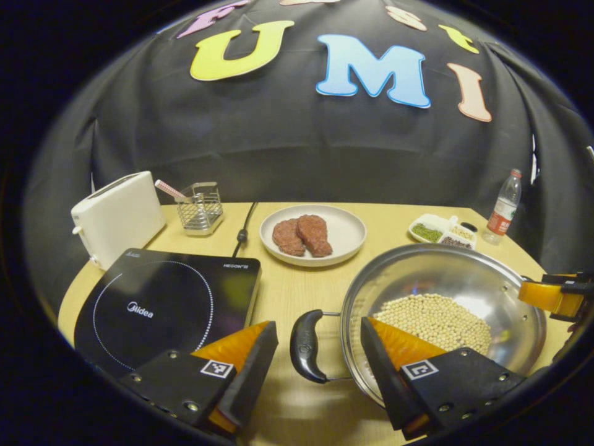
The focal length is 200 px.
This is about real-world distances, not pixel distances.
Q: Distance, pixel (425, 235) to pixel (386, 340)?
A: 36.0 centimetres
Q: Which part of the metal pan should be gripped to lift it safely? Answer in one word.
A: Handle
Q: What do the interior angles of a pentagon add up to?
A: 540 degrees
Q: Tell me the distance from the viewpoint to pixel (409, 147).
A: 49.9 centimetres
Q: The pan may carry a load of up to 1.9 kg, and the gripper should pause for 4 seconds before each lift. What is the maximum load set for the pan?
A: The maximum load set for the pan is 1.9 kg.
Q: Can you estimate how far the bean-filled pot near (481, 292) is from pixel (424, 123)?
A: 56.8 centimetres
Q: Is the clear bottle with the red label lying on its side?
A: No, the bottle is standing upright.
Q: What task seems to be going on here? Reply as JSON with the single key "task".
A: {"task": "preparing to cook food"}
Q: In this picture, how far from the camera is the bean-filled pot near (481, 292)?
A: 17.9 centimetres
